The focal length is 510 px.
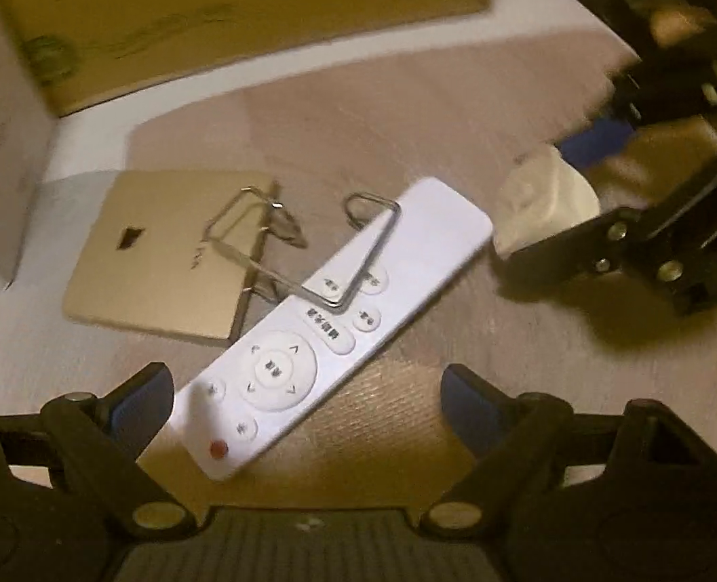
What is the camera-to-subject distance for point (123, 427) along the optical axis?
0.102 meters

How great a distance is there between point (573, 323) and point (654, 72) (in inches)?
4.50

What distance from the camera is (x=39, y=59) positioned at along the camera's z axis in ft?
0.810

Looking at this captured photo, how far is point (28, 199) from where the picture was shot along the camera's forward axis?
0.790ft

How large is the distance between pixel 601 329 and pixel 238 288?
0.501 ft

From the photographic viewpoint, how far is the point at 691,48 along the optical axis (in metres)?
0.165

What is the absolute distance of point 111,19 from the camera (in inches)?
9.61

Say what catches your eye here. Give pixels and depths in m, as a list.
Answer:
- white remote (336, 320): 0.185 m
- flat tan card (159, 259): 0.211 m
- beige mat (570, 366): 0.190 m

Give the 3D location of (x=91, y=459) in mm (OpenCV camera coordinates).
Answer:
(-42, 28, 71)

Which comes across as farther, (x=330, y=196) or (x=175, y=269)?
(x=330, y=196)

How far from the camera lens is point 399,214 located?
0.658 feet

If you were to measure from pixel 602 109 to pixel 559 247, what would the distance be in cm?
7.3

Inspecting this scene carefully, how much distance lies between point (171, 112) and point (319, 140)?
9.7 cm

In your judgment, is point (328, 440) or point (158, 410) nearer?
point (158, 410)

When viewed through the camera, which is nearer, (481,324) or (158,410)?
(158,410)

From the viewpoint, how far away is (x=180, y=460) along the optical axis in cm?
17.4

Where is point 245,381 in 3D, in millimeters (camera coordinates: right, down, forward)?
(-40, 33, 178)

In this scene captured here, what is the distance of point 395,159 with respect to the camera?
248 mm
